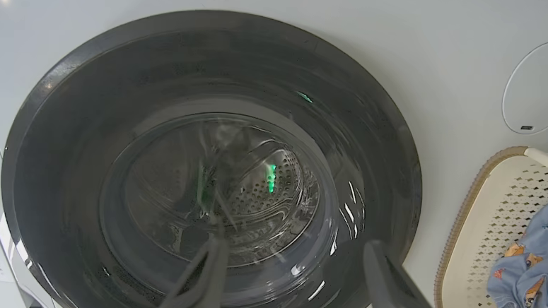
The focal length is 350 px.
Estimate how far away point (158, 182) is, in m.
0.430
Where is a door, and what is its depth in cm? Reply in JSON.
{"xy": [44, 151], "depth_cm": 32.6}
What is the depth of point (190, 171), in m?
0.435
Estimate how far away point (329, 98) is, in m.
0.334
